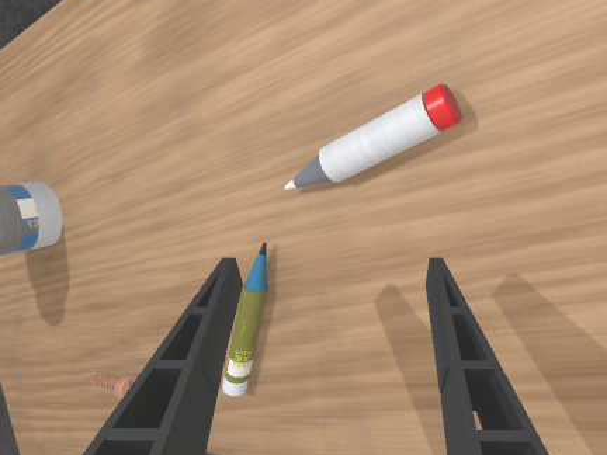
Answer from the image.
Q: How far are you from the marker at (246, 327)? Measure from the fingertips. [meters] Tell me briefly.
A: Estimated at 0.101 m.
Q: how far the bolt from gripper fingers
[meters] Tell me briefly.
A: 0.228 m, roughly.
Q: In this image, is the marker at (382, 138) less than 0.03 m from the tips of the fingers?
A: No.
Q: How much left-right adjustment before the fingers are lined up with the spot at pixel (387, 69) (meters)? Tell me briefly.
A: Just about 0.020 m right.
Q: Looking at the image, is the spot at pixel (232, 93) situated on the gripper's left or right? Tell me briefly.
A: Confirmed: left.
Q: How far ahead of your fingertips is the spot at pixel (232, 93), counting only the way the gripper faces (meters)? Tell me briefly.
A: 0.110 m more.
